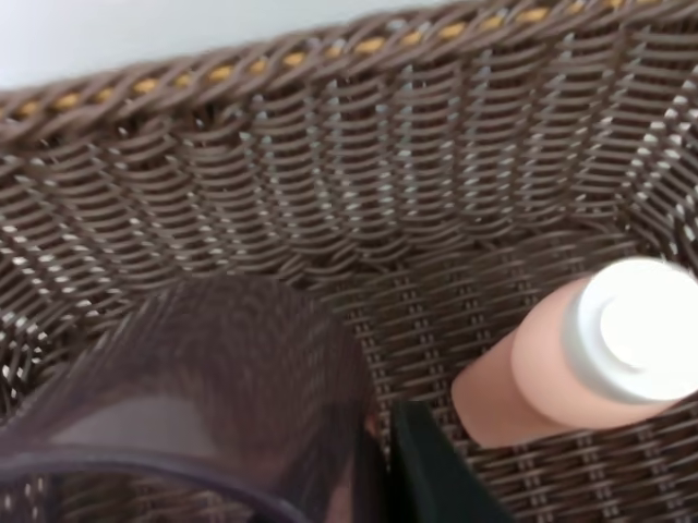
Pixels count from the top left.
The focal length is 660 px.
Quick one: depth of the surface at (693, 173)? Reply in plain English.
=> The surface at (693, 173) sits about 0.224 m away.
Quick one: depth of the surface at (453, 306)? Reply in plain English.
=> The surface at (453, 306) sits about 0.243 m away.
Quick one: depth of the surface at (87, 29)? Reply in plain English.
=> The surface at (87, 29) sits about 0.283 m away.
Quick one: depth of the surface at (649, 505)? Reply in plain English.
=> The surface at (649, 505) sits about 0.217 m away.
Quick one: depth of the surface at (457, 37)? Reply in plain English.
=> The surface at (457, 37) sits about 0.184 m away.
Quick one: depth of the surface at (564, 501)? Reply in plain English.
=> The surface at (564, 501) sits about 0.219 m away.
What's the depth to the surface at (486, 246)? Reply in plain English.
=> It's roughly 0.251 m from the lens.
